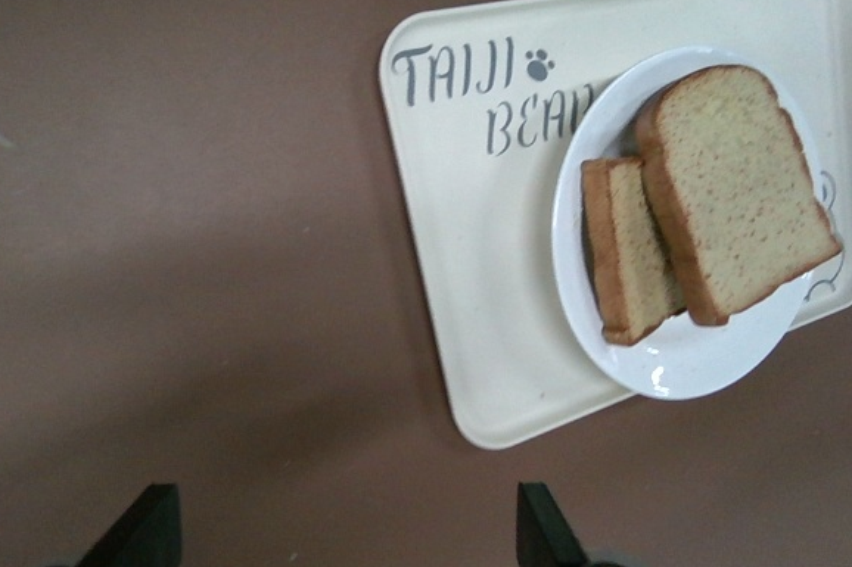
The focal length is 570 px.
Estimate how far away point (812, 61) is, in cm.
42.2
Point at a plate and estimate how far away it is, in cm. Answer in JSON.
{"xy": [684, 361], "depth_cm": 39.5}
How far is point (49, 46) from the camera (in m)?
0.269
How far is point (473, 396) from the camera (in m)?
0.361
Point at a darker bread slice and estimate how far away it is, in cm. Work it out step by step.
Pixel: (743, 221)
Opposite edges: (687, 77), (770, 294)
Size in the image = √((770 − 687)² + (294 − 77)²) = 232 px
Physical size ≈ 14.0 cm
Depth = focal length × physical size ÷ size in the image = 570 × 14.0 ÷ 232 = 34.4 cm
